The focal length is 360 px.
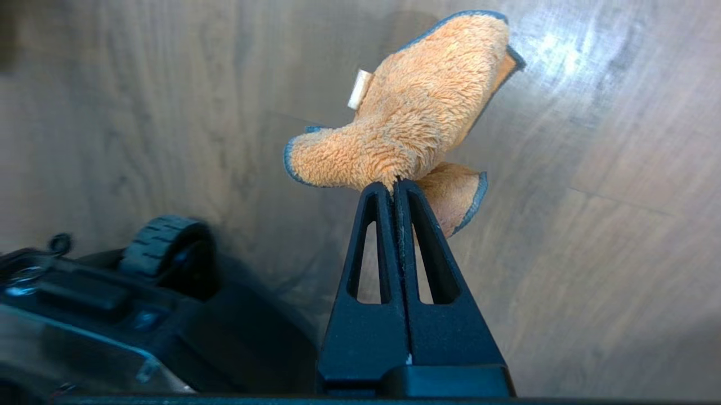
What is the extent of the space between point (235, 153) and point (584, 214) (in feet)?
1.622

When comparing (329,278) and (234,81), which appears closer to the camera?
(234,81)

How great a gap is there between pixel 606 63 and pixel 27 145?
845 mm

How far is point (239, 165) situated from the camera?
54.1 centimetres

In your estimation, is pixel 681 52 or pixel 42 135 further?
pixel 42 135

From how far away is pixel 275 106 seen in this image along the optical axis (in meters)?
0.492

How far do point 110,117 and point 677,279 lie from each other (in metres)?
0.851

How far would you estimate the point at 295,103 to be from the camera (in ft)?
1.591

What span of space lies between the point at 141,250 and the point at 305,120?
0.290m

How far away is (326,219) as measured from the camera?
0.552 metres

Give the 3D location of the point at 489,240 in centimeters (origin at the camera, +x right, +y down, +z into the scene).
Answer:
(18.3, 4.6, 52.2)

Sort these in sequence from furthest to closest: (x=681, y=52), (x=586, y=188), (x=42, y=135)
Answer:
(x=42, y=135) → (x=586, y=188) → (x=681, y=52)

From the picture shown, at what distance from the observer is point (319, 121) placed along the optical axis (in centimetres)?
48.8

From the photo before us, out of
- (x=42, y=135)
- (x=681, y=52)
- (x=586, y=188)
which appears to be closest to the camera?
(x=681, y=52)

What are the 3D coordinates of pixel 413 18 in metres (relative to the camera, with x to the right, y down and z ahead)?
(0.059, -0.220, 0.416)

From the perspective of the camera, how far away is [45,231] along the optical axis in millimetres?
659

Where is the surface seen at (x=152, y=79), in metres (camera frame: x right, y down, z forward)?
(-0.297, -0.183, 0.508)

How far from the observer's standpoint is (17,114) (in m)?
0.565

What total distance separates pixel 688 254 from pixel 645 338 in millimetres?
150

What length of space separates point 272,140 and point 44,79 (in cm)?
35.9

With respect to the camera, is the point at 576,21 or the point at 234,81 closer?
the point at 576,21

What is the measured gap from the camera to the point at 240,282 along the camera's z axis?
2.092 ft

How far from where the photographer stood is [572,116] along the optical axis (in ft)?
1.423
